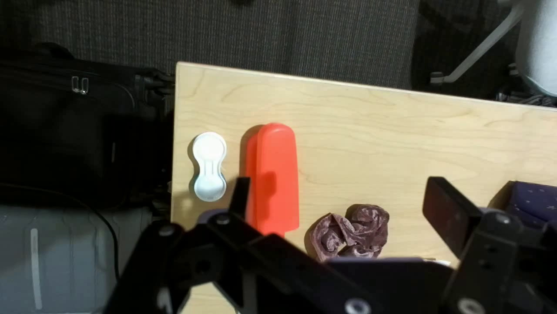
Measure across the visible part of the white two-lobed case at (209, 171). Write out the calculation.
True size ≈ 6.7 cm
Endpoints: (209, 132), (209, 201)
Apparent size = 201 − 132 = 69 px
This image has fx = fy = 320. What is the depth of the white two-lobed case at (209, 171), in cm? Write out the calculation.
Distance = focal length × true size / apparent size = 320 × 6.7 / 69 = 31.1 cm
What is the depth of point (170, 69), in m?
1.024
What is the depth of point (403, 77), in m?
1.186
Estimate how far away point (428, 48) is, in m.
1.168
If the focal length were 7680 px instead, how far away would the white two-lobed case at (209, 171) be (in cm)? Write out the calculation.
Distance = focal length × true size / apparent size = 7680 × 6.7 / 69 = 745.7 cm
